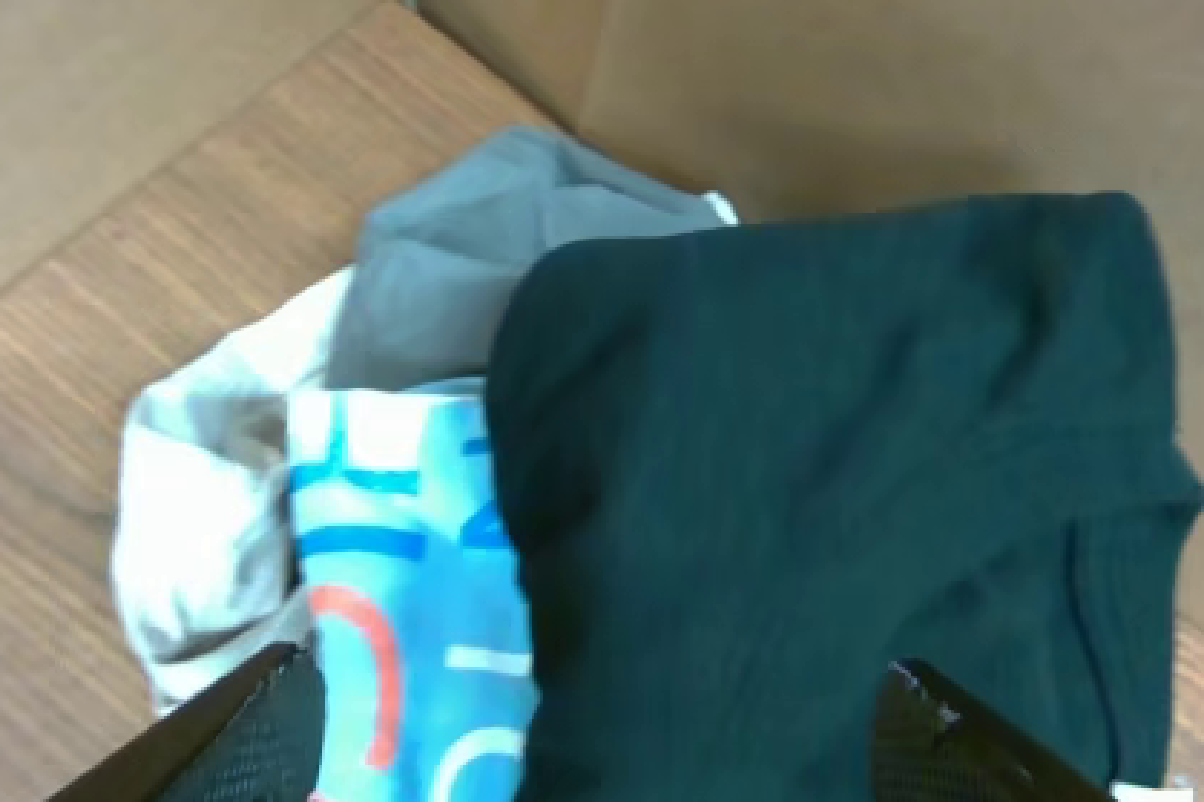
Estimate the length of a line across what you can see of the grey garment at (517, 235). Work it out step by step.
True size ≈ 13.2 cm
Endpoints: (334, 348), (626, 169)
Size in the image = √((626 - 334)² + (348 - 169)²) = 342 px
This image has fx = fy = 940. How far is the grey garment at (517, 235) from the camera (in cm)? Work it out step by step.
Distance = focal length × true size / size in the image = 940 × 13.2 / 342 = 36.3 cm
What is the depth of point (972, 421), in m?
0.213
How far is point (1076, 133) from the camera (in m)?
0.275
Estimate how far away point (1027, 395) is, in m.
0.213
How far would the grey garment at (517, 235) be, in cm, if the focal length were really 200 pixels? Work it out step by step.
Distance = focal length × true size / size in the image = 200 × 13.2 / 342 = 7.7 cm
